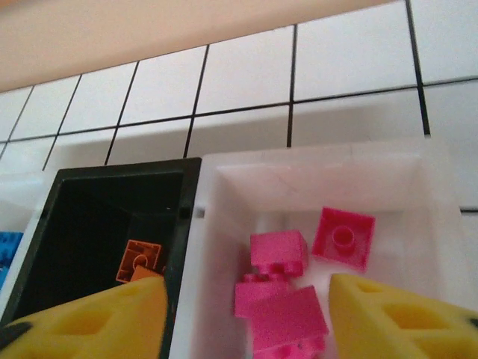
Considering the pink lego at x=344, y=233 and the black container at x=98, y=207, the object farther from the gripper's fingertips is the black container.
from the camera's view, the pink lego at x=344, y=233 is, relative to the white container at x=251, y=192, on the right.
